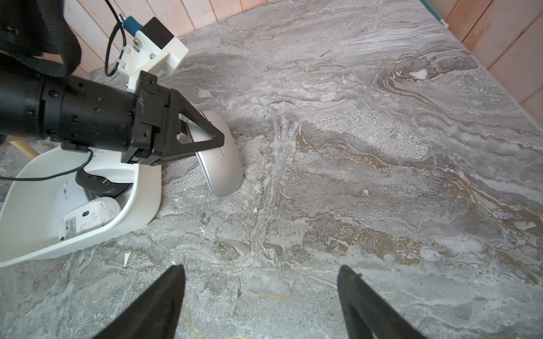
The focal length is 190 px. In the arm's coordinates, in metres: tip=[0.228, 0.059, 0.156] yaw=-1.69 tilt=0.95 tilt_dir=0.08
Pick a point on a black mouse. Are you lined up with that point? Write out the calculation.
Black mouse: pixel (103, 183)
Where the gripper would land if lowered vertically: (295, 270)
Gap right in the picture ≈ -0.305 m
Gap up in the picture ≈ 0.119 m
Picture right, in the arm's axes = (cos(yaw), sin(yaw)) = (cos(-1.69), sin(-1.69)) = (-0.119, -0.993)
Picture up, in the arm's axes = (-sin(yaw), cos(yaw)) = (0.993, -0.119)
Move = gap right * picture right + gap up * picture up = -0.305 * (-0.119, -0.993) + 0.119 * (0.993, -0.119) = (0.154, 0.289) m
Goal = tip + move = (0.228, 0.059) + (0.154, 0.289) = (0.382, 0.348) m
Length of the move = sqrt(0.154^2 + 0.289^2) = 0.327 m
Lined up (within 0.02 m)? 0.327 >= 0.02, so no
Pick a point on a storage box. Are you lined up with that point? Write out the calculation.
Storage box: pixel (88, 240)
Where the gripper would land if lowered vertically: (295, 270)
Gap right in the picture ≈ -0.281 m
Gap up in the picture ≈ 0.033 m
Picture right, in the arm's axes = (cos(yaw), sin(yaw)) = (cos(-1.69), sin(-1.69)) = (-0.119, -0.993)
Picture up, in the arm's axes = (-sin(yaw), cos(yaw)) = (0.993, -0.119)
Move = gap right * picture right + gap up * picture up = -0.281 * (-0.119, -0.993) + 0.033 * (0.993, -0.119) = (0.066, 0.275) m
Goal = tip + move = (0.228, 0.059) + (0.066, 0.275) = (0.294, 0.334) m
Length of the move = sqrt(0.066^2 + 0.275^2) = 0.283 m
Lined up (within 0.02 m)? 0.283 >= 0.02, so no
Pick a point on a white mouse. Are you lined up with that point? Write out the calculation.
White mouse: pixel (88, 217)
Where the gripper would land if lowered vertically: (295, 270)
Gap right in the picture ≈ -0.301 m
Gap up in the picture ≈ 0.065 m
Picture right, in the arm's axes = (cos(yaw), sin(yaw)) = (cos(-1.69), sin(-1.69)) = (-0.119, -0.993)
Picture up, in the arm's axes = (-sin(yaw), cos(yaw)) = (0.993, -0.119)
Move = gap right * picture right + gap up * picture up = -0.301 * (-0.119, -0.993) + 0.065 * (0.993, -0.119) = (0.100, 0.291) m
Goal = tip + move = (0.228, 0.059) + (0.100, 0.291) = (0.328, 0.350) m
Length of the move = sqrt(0.100^2 + 0.291^2) = 0.308 m
Lined up (within 0.02 m)? 0.308 >= 0.02, so no
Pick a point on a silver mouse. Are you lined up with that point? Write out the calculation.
Silver mouse: pixel (221, 169)
Where the gripper would land if lowered vertically: (295, 270)
Gap right in the picture ≈ -0.085 m
Gap up in the picture ≈ 0.113 m
Picture right, in the arm's axes = (cos(yaw), sin(yaw)) = (cos(-1.69), sin(-1.69)) = (-0.119, -0.993)
Picture up, in the arm's axes = (-sin(yaw), cos(yaw)) = (0.993, -0.119)
Move = gap right * picture right + gap up * picture up = -0.085 * (-0.119, -0.993) + 0.113 * (0.993, -0.119) = (0.122, 0.071) m
Goal = tip + move = (0.228, 0.059) + (0.122, 0.071) = (0.350, 0.130) m
Length of the move = sqrt(0.122^2 + 0.071^2) = 0.141 m
Lined up (within 0.02 m)? 0.141 >= 0.02, so no
